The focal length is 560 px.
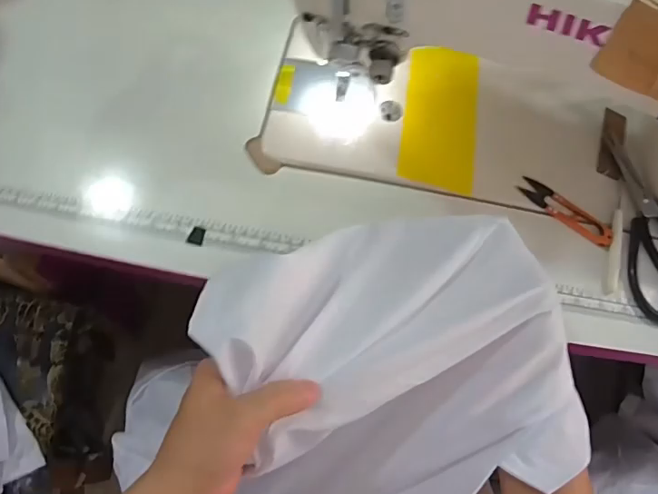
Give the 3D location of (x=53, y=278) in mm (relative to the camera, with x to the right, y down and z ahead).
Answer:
(-398, 47, 739)

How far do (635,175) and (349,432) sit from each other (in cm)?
36.1

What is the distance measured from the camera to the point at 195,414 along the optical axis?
35.0 centimetres

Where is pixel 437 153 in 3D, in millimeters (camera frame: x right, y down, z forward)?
(100, -85, 499)

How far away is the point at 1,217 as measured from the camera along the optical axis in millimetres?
487

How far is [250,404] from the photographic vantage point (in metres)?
0.347

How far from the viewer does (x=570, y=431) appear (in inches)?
14.92

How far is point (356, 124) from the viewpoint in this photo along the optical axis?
20.15 inches

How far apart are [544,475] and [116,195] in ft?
1.420

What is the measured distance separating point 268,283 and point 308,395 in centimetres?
8.2

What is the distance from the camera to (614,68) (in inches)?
12.73

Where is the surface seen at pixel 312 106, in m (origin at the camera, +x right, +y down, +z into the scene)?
(-0.015, -0.133, 0.520)

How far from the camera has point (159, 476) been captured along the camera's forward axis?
1.103 ft

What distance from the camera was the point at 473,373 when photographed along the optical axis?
1.277ft

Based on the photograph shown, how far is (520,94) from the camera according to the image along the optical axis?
1.725ft
